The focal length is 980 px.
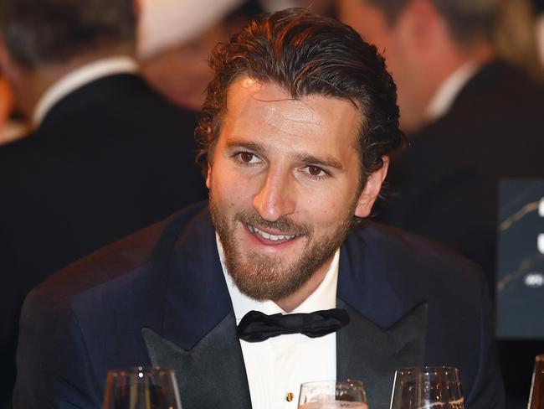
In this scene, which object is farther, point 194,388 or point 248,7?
point 248,7

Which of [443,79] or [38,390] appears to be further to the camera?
[443,79]

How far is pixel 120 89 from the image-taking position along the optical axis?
3.71 meters

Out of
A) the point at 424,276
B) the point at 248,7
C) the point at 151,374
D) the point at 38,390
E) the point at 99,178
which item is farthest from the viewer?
the point at 248,7

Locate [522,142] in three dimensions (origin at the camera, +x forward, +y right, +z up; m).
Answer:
(4.82, 1.23, 0.30)

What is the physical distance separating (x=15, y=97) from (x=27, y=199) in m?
0.63

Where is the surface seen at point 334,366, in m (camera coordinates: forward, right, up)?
(2.71, 0.17, -0.45)

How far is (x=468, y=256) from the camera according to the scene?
4.59 meters

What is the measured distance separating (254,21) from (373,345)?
36.6 inches

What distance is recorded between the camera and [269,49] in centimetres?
252

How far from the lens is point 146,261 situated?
255 centimetres

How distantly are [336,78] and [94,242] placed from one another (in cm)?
135

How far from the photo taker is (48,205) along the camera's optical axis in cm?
346

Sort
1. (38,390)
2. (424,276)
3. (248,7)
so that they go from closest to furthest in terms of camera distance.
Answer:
(38,390)
(424,276)
(248,7)

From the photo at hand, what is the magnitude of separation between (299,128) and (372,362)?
0.65 meters

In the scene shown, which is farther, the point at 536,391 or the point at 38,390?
the point at 38,390

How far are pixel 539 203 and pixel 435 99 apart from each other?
0.92 metres

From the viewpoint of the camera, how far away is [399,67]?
4715mm

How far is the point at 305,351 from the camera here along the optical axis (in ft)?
8.87

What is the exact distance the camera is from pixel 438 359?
2.76 meters

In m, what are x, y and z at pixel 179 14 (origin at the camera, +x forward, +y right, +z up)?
(4.43, -0.42, 0.85)

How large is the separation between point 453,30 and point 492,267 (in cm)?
118

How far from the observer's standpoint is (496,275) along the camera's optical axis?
430cm
